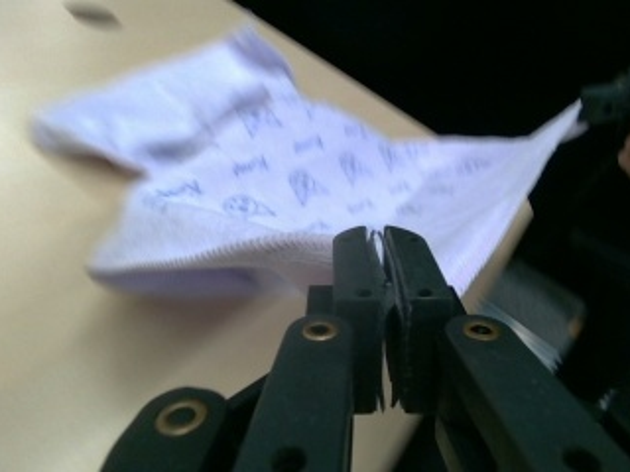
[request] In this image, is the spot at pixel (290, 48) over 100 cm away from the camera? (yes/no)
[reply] No
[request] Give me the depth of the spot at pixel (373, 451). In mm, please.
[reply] About 245 mm
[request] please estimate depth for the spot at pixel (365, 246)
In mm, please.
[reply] About 104 mm
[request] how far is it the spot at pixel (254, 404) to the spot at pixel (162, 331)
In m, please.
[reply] About 0.211 m
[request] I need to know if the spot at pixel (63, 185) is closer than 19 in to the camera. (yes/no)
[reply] Yes
